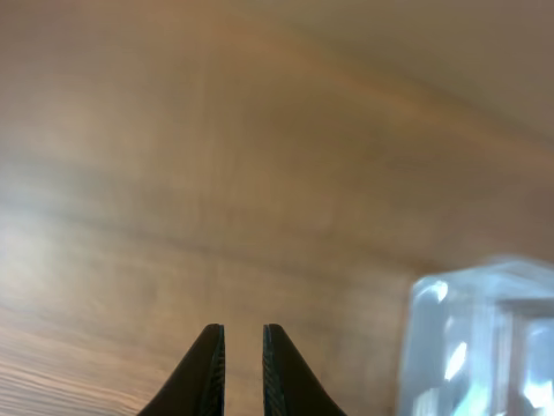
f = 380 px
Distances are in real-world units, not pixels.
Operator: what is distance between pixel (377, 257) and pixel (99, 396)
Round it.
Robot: 11 inches.
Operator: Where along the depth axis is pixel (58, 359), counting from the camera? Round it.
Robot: 11 inches.
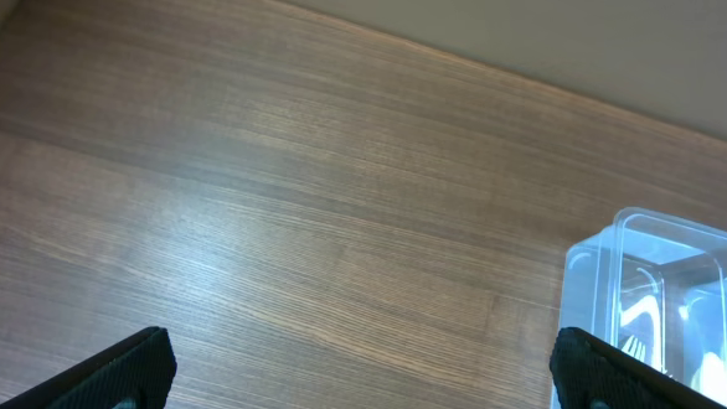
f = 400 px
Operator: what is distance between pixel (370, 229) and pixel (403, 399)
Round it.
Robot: 7 inches.
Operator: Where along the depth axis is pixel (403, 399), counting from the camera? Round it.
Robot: 15 inches.
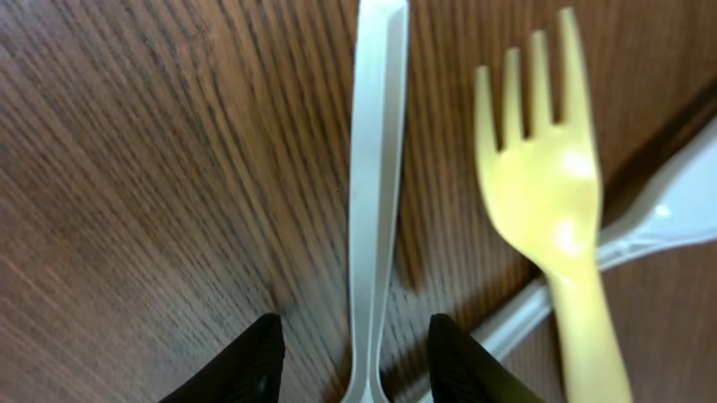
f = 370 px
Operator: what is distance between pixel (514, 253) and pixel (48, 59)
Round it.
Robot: 4 inches.
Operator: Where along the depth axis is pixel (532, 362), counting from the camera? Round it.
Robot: 5 inches.
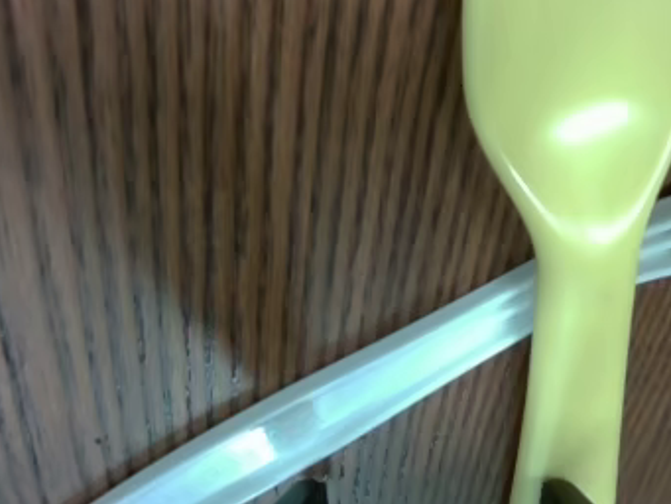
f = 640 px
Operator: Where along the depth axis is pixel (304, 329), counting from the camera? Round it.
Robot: 3 inches.
